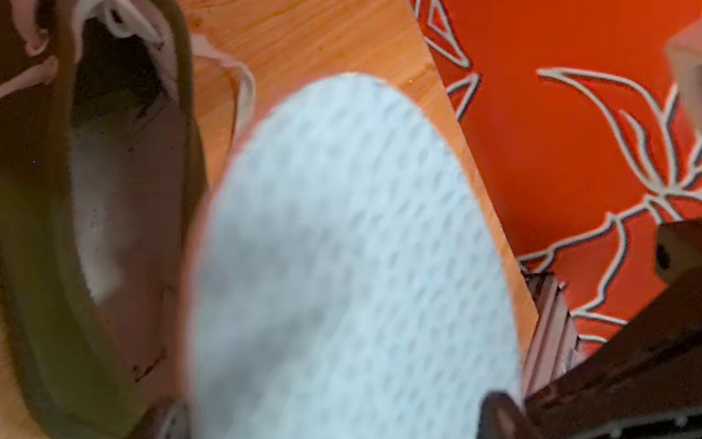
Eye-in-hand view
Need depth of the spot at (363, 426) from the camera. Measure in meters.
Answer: The depth is 0.137 m.
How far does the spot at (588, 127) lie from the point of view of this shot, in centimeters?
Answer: Around 60.4 cm.
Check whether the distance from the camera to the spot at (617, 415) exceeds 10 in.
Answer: No
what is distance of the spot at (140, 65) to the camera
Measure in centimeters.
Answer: About 22.4 cm.
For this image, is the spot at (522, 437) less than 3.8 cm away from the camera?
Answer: No
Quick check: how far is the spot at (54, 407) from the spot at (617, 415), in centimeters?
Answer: I get 17.3 cm.
